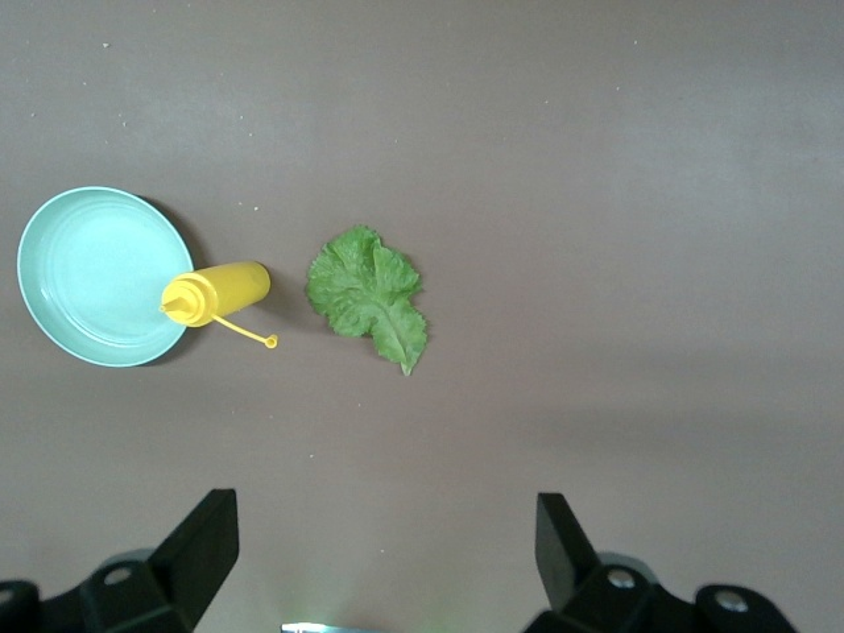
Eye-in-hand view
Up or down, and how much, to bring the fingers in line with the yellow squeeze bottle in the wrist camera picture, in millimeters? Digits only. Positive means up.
+47

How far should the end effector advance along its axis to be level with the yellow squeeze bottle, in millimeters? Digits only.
273

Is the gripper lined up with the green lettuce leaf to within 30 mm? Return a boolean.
false

